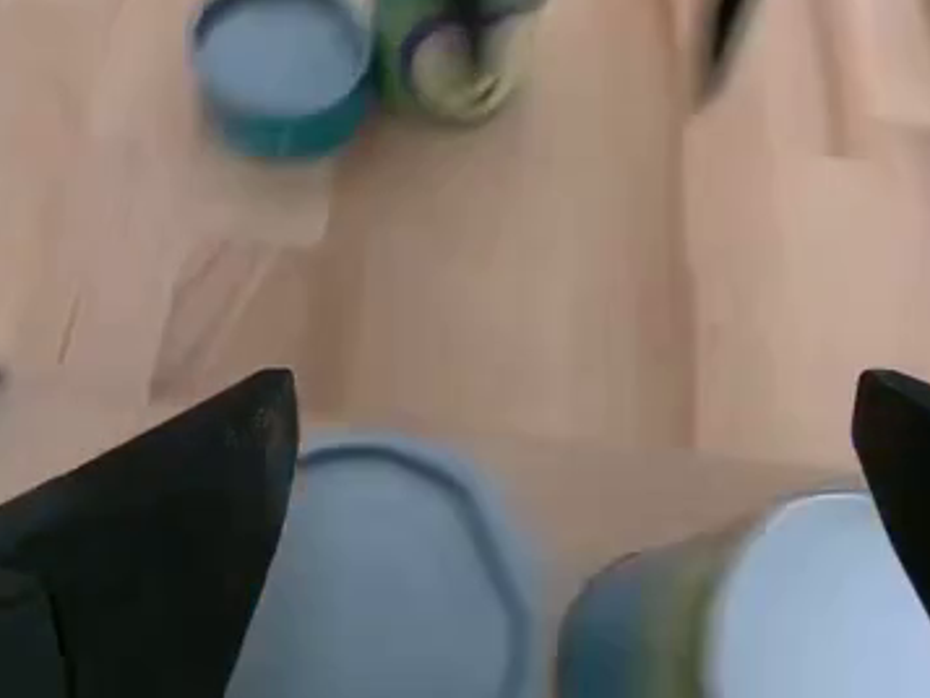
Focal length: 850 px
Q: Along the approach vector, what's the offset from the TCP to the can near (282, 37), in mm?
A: approx. 220 mm
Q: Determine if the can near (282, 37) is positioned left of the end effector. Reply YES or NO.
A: YES
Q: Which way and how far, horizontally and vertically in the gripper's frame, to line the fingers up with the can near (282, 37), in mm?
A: left 94 mm, up 22 mm
